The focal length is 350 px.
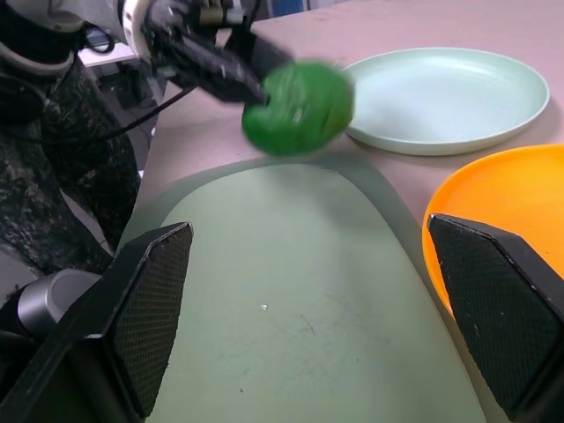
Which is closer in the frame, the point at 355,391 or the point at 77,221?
the point at 355,391

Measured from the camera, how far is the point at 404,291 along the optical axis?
0.192 meters

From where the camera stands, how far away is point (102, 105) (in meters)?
0.692

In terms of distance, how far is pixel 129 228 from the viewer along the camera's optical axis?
26.2 cm

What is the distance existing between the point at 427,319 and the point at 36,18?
0.348 meters

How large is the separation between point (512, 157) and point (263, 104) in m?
0.171

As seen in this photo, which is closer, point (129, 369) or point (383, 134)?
point (129, 369)

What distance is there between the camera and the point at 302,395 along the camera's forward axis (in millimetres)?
163

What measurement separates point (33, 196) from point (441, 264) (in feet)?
1.911

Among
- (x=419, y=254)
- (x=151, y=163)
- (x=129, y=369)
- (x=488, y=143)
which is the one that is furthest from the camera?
(x=151, y=163)

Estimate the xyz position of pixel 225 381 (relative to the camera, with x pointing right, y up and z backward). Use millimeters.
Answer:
(-26, -86, -174)

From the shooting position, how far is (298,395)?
163 mm

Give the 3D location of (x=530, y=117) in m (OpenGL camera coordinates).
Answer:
(0.201, 0.074, -0.273)

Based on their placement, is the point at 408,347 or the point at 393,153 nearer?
the point at 408,347

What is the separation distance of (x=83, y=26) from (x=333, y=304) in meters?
0.306

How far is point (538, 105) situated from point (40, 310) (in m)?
0.478

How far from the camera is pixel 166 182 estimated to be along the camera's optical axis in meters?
0.304

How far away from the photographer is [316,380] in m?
0.167

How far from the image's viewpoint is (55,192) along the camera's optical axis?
0.569 m

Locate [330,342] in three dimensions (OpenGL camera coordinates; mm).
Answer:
(28, -68, -179)

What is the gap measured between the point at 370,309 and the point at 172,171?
0.214 metres

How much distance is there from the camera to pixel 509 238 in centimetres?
7.5

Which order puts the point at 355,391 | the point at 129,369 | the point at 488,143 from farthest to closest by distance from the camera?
the point at 488,143, the point at 355,391, the point at 129,369
